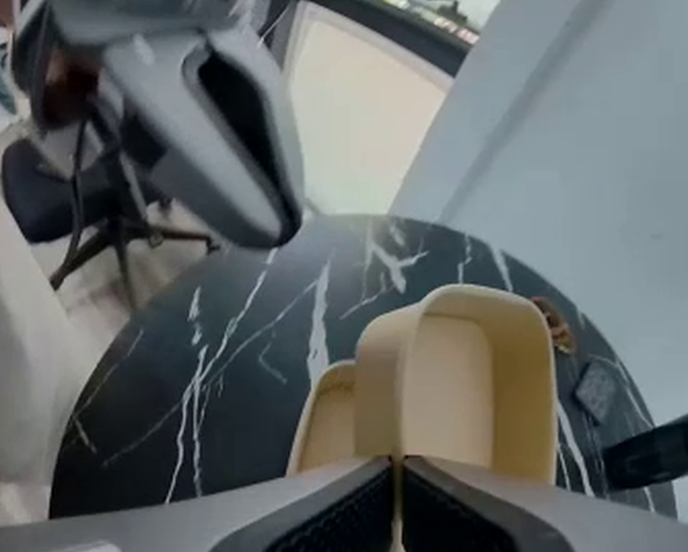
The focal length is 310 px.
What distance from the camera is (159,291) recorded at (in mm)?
320

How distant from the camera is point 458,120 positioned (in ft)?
1.606

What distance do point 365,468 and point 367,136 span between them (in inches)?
45.13

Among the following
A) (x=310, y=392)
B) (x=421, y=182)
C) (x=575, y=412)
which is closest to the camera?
(x=310, y=392)

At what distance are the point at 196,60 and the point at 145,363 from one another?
10.15 inches

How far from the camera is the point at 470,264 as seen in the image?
1.561 feet

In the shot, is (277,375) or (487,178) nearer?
(277,375)

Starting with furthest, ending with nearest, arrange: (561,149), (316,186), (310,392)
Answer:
(316,186), (561,149), (310,392)

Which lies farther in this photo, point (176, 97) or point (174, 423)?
point (174, 423)

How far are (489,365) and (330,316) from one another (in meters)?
0.219

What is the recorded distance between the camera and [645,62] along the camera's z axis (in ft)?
0.877

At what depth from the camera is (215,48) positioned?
0.127 m

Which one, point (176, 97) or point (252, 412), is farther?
point (252, 412)

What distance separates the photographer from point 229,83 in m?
0.140

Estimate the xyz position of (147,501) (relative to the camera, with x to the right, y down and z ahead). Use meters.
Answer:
(-0.165, 0.173, 0.196)

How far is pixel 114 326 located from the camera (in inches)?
37.27

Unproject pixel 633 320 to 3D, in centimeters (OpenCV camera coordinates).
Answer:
(51.1, 6.9, 40.5)

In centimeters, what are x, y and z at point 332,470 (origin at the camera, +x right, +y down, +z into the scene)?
(-0.6, 6.4, 9.2)

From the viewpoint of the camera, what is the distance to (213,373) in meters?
0.280

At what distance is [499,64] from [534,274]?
1.207ft

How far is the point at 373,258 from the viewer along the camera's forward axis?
0.427 m

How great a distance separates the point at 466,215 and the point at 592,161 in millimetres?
259

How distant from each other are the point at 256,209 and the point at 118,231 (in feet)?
3.568
